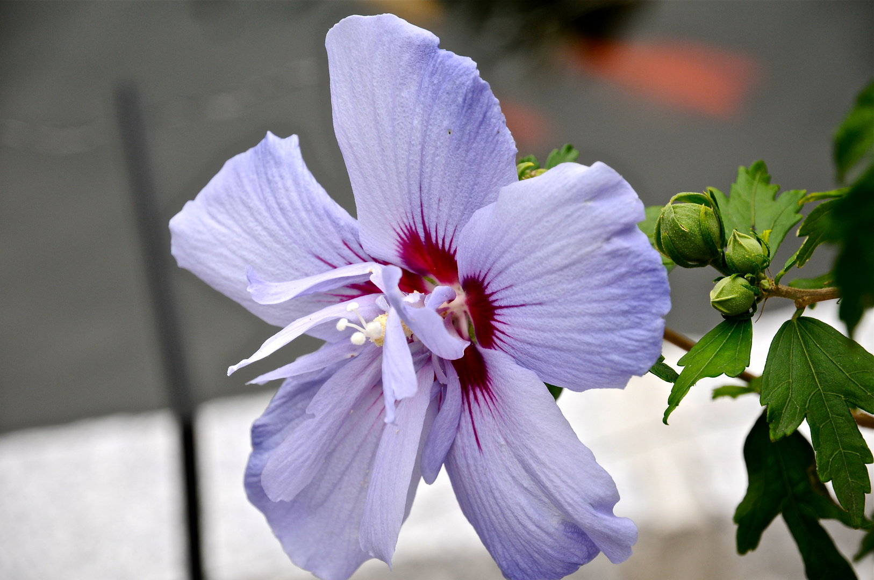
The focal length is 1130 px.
Query: Edge to edge, how wide is the pale purple petal located at 414,137?
a: 0.5 inches
b: 2.1 inches
c: 0.8 inches
d: 1.3 inches
Result: d: 1.3 inches
Query: Find the distance between the green leaf located at 713,358 and the camera.
a: 17.1 inches
b: 57.1 inches
c: 31.2 inches
d: 9.3 inches
Result: d: 9.3 inches
Query: Depth to the pale purple petal located at 414,137, please.
a: 4.8 inches
b: 16.3 inches
c: 8.9 inches
d: 30.1 inches
Result: c: 8.9 inches
Query: how long the pale purple petal located at 414,137 is?
a: 1.5 inches
b: 1.1 inches
c: 2.2 inches
d: 3.1 inches
Result: c: 2.2 inches
Query: Depth estimate for the bud cluster, please.
a: 13.8 inches
b: 9.5 inches
Result: b: 9.5 inches
